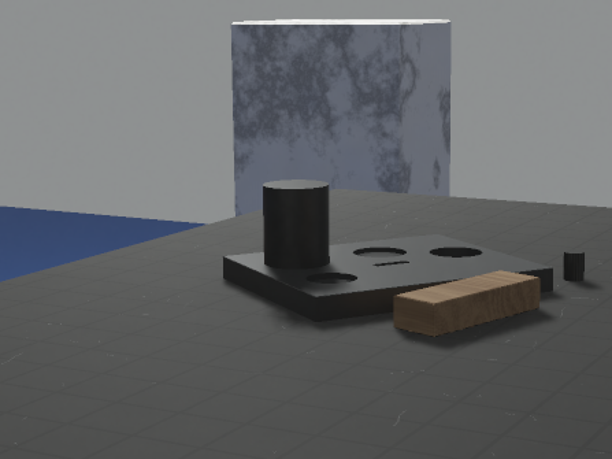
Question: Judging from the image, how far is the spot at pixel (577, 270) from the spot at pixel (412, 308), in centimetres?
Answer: 21.1 centimetres

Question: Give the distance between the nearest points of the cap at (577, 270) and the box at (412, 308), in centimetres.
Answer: 9.1 centimetres

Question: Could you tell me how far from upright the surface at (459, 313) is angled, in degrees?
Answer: 0°

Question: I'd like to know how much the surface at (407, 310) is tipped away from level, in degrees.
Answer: 90°

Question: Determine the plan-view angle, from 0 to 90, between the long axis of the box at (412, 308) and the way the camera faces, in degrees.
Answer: 47°

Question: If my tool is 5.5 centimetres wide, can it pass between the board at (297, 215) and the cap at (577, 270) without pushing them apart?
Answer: nope

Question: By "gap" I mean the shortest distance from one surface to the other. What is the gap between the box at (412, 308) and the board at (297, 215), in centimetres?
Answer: 0.7 centimetres

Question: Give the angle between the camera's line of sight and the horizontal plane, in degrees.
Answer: 10°

